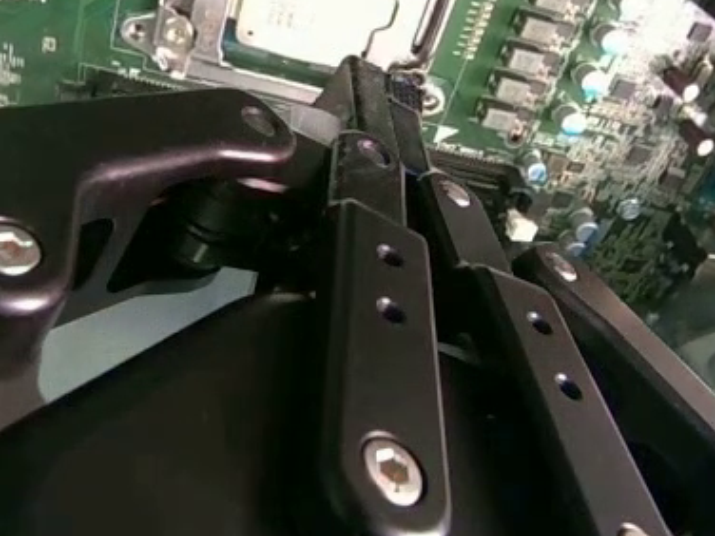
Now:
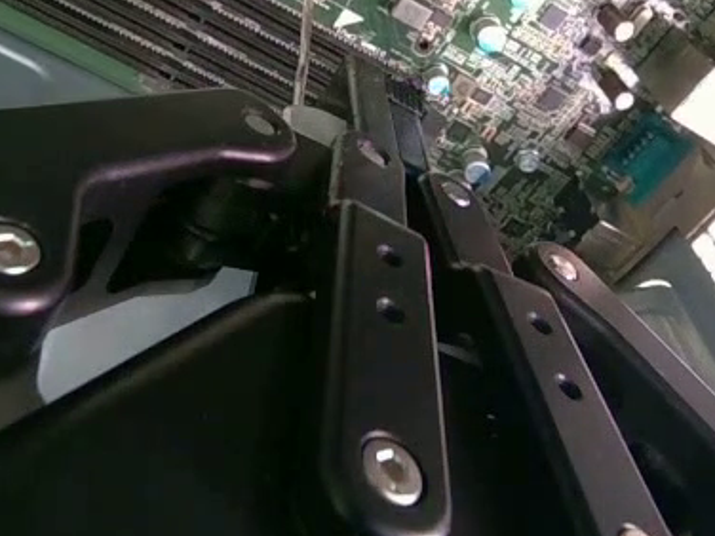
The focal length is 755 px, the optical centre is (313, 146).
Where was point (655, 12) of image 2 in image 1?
[714, 64]
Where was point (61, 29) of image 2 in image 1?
hidden
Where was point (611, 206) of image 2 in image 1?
out of view
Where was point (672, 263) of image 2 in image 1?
out of view
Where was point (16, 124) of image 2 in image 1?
on the gripper
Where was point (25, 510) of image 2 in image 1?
on the gripper
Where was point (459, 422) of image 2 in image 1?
on the gripper
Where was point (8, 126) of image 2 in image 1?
on the gripper
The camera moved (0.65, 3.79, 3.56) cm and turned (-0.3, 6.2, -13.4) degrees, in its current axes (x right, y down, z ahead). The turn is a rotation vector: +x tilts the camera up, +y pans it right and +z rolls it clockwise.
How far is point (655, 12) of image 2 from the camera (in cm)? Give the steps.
Same point in image 1: (714, 64)
Lens distortion: small
With the camera's turn undone = (714, 64) rotated by (0.3, -6.2, 13.4) degrees = (623, 145)
Shift in y = 145 - 12 = 133 px
Pixels from centre = 145 - 146 = -1 px
Depth = (focal length * move down - pixels from centre * move ahead) / shift = (755 * 3.79 - (-1) * 3.56) / 133 = (2861.45 - (-3.56)) / 133 = 2865.01 / 133 = 21.5 cm
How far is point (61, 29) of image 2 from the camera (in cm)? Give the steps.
Same point in image 1: hidden, so can't triangulate
Depth ≈ 21.6 cm
